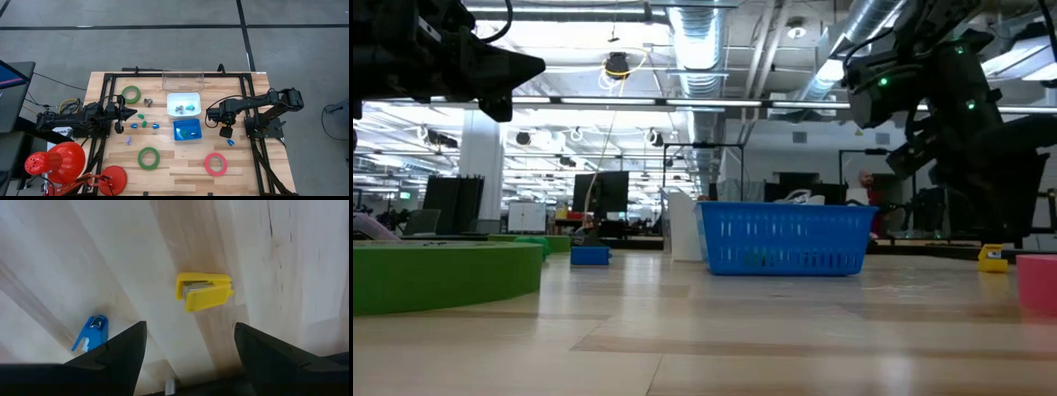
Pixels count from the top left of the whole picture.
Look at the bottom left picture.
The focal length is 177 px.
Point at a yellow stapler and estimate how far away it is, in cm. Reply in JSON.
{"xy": [204, 292], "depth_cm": 11.4}
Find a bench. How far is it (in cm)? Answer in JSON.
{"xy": [65, 265], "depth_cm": 12.1}
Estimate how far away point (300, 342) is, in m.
0.17
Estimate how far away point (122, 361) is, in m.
0.07
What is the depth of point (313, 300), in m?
0.14
